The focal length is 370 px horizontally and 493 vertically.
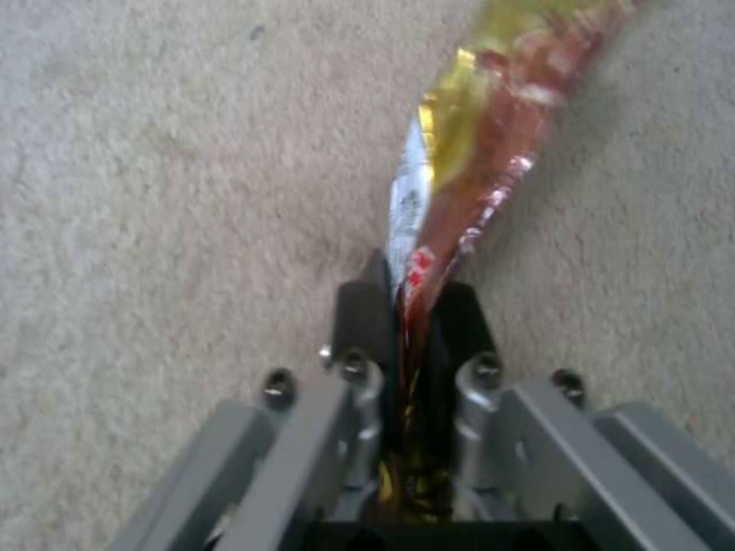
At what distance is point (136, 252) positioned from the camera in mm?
136

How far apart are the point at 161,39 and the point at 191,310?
0.319 feet

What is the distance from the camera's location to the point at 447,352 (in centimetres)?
9.7

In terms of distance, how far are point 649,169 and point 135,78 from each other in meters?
0.232

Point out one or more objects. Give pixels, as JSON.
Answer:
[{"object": "gold-yellow snack wrapper", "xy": [474, 114]}]

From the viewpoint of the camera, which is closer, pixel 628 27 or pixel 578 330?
pixel 578 330

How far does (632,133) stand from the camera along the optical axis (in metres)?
0.177

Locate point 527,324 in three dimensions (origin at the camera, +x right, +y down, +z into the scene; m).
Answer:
(0.062, 0.014, 0.146)

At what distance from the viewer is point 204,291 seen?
136mm

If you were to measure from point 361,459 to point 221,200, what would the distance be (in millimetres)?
97

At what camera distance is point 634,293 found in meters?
0.155

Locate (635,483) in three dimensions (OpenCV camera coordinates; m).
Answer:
(0.044, 0.026, 0.061)

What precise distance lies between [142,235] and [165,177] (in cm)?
2.0

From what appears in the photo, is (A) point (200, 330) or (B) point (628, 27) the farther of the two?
(B) point (628, 27)

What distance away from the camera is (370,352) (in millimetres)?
97

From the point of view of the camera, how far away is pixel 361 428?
0.089m

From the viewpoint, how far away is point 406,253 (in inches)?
4.62
